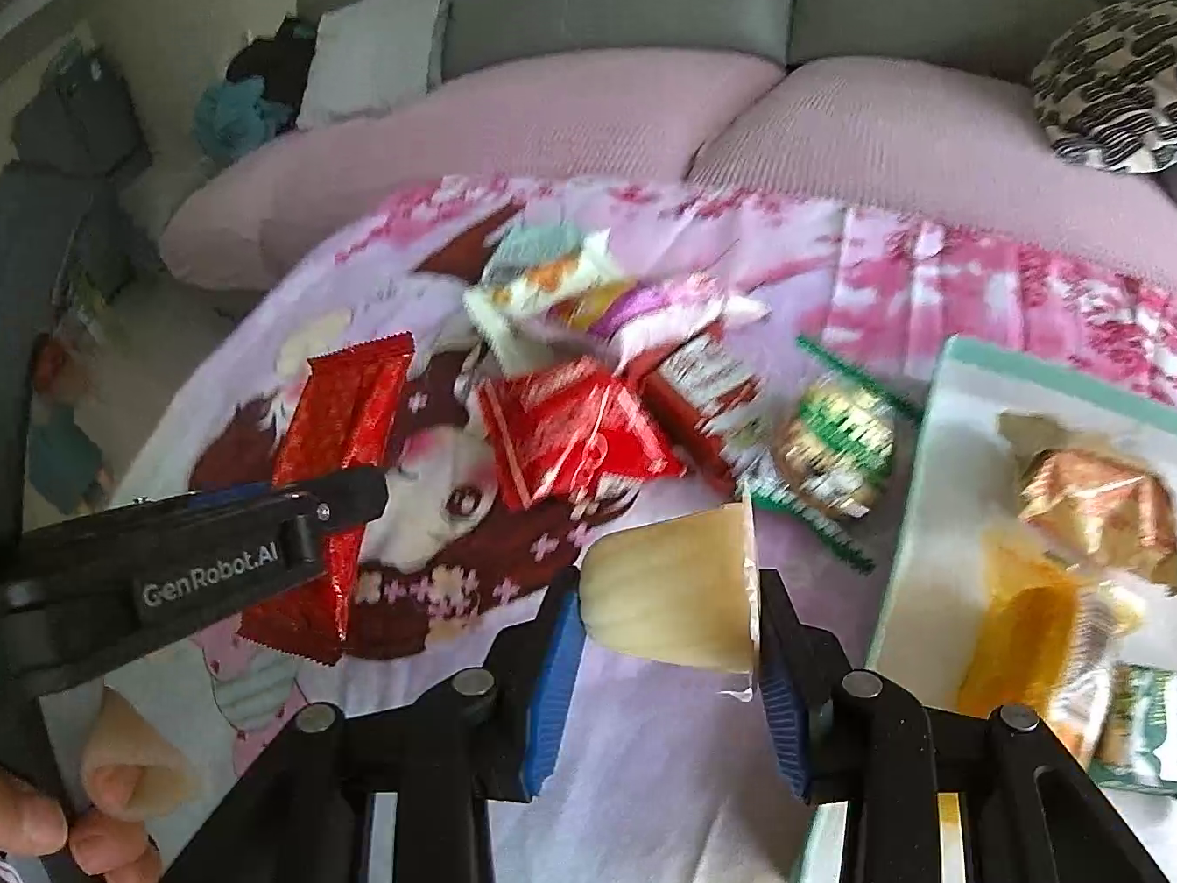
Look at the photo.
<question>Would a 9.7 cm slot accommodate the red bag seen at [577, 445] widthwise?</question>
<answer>yep</answer>
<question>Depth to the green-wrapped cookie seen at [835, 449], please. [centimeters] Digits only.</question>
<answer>19.1</answer>
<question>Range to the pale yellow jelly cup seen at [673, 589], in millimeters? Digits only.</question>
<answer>104</answer>
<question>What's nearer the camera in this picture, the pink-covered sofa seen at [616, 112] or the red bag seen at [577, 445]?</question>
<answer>red bag</answer>
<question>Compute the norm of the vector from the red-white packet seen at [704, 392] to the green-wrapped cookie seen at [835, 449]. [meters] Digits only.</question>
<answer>0.062</answer>
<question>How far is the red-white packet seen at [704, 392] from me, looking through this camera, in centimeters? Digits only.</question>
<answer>22.5</answer>
